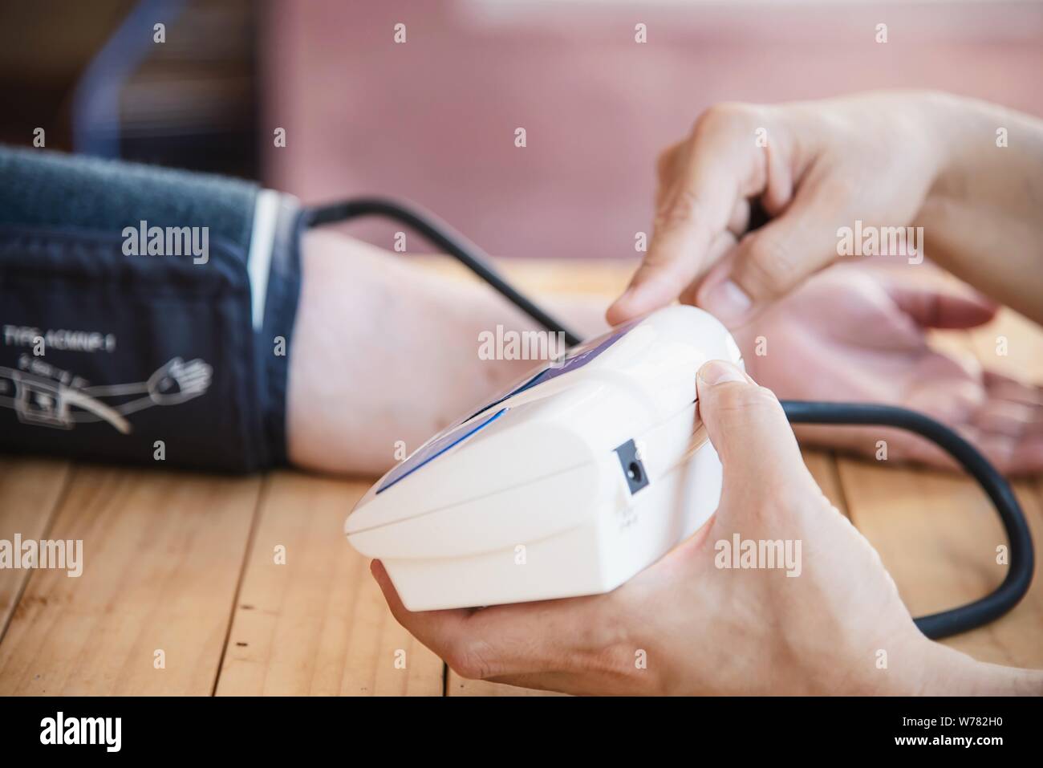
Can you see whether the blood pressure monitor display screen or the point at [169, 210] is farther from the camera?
point at [169, 210]
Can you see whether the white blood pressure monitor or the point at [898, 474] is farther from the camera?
point at [898, 474]
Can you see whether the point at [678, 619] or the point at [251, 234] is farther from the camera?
point at [251, 234]
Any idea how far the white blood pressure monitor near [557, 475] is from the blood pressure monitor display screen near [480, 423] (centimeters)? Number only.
3.9
